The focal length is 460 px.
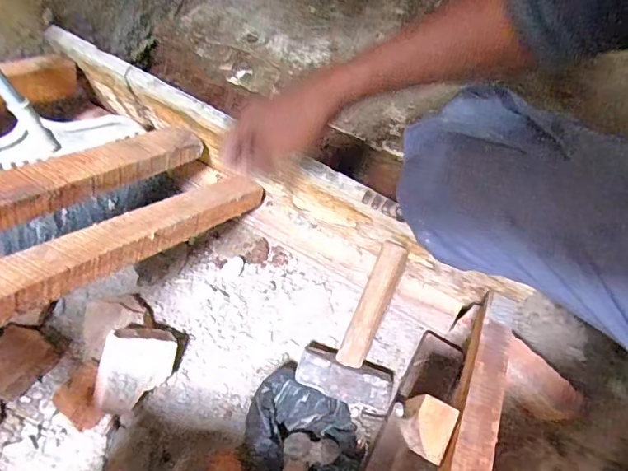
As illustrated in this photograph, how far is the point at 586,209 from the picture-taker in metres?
0.41

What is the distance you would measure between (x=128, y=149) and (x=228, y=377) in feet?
1.13

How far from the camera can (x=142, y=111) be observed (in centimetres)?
73.5

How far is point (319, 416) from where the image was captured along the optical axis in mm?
617

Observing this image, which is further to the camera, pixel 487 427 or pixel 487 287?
pixel 487 287

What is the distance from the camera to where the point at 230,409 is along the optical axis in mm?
648

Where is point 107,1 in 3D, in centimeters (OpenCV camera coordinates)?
(-35.8, -40.6, 79.7)

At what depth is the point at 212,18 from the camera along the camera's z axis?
0.94 meters

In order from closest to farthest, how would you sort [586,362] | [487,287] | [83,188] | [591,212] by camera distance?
1. [591,212]
2. [83,188]
3. [487,287]
4. [586,362]

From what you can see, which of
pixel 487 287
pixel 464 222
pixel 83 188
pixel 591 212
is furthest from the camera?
pixel 487 287

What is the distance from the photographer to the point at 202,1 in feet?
3.12

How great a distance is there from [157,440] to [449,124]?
0.55 m

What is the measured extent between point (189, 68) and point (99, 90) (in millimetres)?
229

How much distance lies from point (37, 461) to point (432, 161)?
0.65 meters

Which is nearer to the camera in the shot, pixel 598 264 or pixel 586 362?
pixel 598 264

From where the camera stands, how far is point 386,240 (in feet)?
2.04

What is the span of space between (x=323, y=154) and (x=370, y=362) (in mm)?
394

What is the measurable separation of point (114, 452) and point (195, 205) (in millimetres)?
351

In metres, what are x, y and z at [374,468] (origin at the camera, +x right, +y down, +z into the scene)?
(0.078, 0.300, 0.591)

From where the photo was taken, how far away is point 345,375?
23.80 inches

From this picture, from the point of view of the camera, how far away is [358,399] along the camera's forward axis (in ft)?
1.99

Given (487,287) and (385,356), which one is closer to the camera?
(487,287)

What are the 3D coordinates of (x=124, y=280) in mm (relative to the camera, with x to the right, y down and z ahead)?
(-291, 69, 704)
